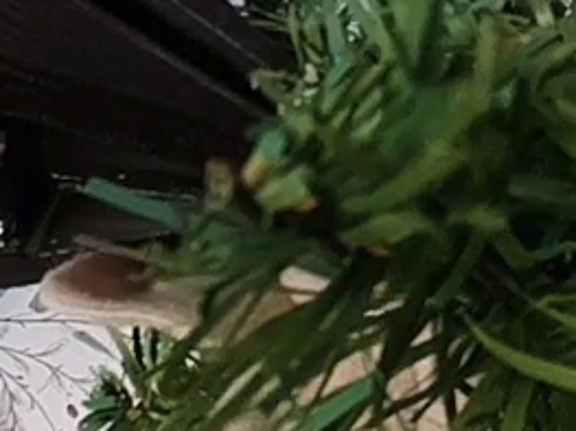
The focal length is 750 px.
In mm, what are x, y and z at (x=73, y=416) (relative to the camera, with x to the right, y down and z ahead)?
(-117, 110, 387)

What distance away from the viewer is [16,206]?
0.127 meters

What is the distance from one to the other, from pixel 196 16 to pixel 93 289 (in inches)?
1.98

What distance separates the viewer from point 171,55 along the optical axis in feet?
0.361

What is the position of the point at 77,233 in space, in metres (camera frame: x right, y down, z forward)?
(-0.038, 0.004, 0.133)

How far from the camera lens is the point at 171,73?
0.109 m

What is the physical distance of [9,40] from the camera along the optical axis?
9.8 cm

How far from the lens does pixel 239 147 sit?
11.3cm

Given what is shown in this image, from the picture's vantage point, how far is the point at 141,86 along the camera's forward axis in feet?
0.347

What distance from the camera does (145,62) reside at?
0.107 meters

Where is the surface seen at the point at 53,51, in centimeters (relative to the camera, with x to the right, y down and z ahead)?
(-3.4, -2.2, 10.1)

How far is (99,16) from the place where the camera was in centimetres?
10.6

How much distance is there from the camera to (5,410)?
0.390 metres
